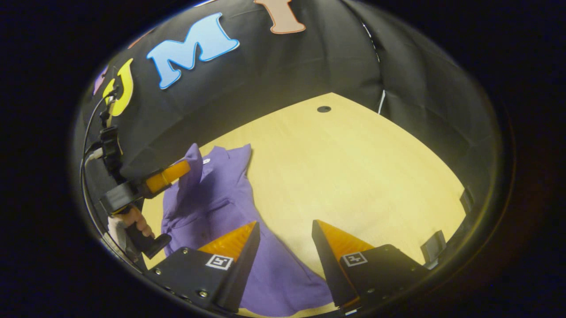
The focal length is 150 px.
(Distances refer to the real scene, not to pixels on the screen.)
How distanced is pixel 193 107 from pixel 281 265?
24.92 inches

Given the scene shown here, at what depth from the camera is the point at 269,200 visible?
0.965 feet

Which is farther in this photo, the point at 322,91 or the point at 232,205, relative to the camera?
the point at 322,91

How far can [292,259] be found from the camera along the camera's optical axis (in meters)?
0.179

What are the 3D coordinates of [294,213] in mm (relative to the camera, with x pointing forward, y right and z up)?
(258, 21, -111)

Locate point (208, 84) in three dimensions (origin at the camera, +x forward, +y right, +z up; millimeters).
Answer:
(400, -279, 332)

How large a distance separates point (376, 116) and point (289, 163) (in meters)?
0.354

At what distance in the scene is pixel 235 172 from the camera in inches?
14.29

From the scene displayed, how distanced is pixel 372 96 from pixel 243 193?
74.6cm

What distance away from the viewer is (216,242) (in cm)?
9.1

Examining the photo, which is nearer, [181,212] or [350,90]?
[181,212]

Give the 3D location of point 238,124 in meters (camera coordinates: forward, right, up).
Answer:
(0.589, -0.200, 0.194)

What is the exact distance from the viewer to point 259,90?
0.497 m

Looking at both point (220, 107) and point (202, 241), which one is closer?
point (202, 241)

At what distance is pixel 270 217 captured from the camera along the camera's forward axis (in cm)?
26.4

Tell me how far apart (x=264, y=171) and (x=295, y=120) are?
25.9 cm

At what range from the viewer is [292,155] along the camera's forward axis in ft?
1.228

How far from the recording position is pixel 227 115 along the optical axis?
53.4cm

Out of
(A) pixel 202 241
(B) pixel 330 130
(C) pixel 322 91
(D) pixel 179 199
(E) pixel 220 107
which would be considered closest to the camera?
(A) pixel 202 241

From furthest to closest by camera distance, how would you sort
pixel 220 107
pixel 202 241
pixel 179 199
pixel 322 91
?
1. pixel 322 91
2. pixel 220 107
3. pixel 179 199
4. pixel 202 241

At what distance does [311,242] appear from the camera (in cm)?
20.6

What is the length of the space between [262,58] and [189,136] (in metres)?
0.491

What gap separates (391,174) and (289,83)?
0.530 meters
